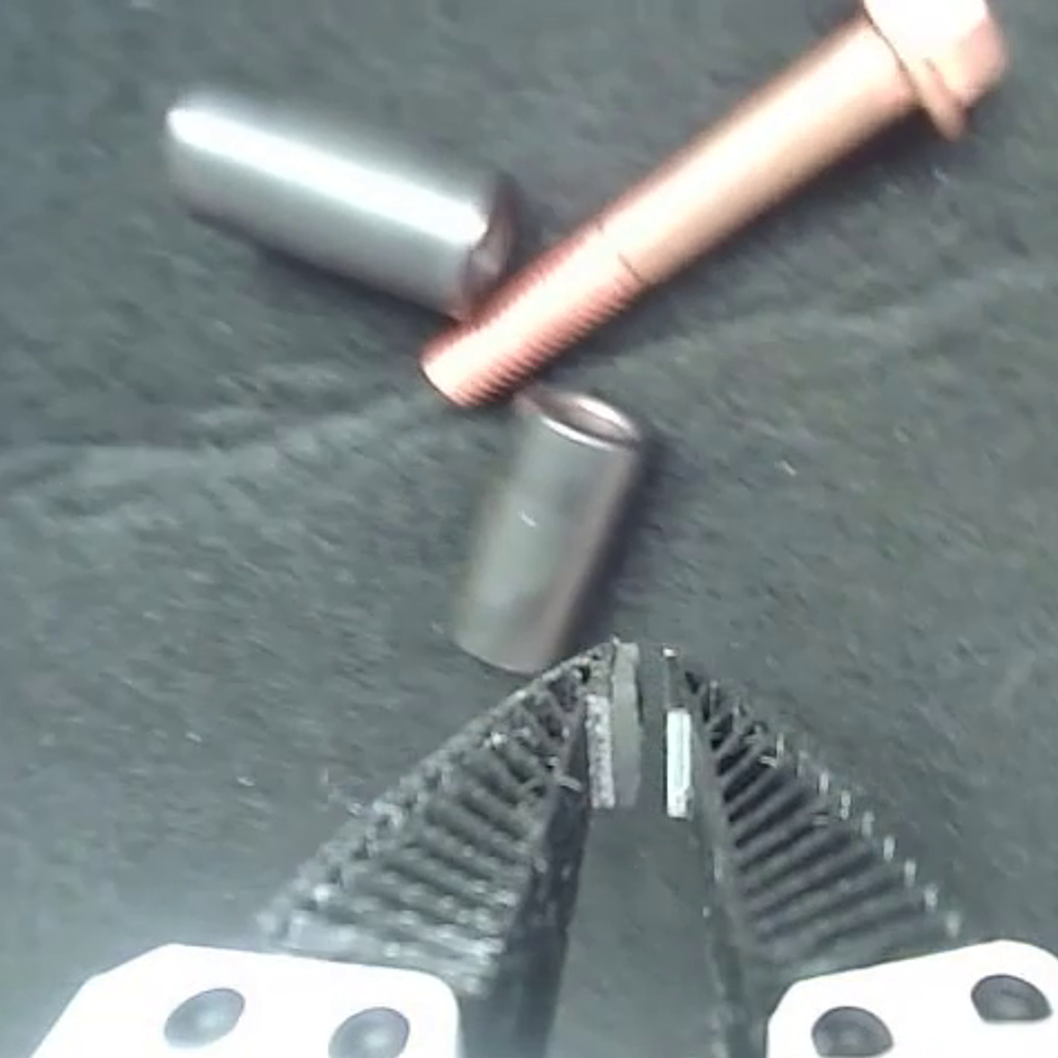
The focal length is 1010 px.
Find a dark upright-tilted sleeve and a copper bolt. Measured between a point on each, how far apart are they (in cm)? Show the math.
Dark upright-tilted sleeve: pixel (547, 525), depth: about 13.9 cm
Copper bolt: pixel (708, 188), depth: about 12.3 cm
Difference across the image: about 4.6 cm
Depth difference = 13.9 - 12.3 = 1.6 cm
Total distance = sqrt(difference across the image^2 + depth difference^2) = sqrt(4.6^2 + 1.6^2) = 4.9 cm
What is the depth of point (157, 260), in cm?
14.3
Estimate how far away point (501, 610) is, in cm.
14.6
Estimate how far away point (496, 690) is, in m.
0.164
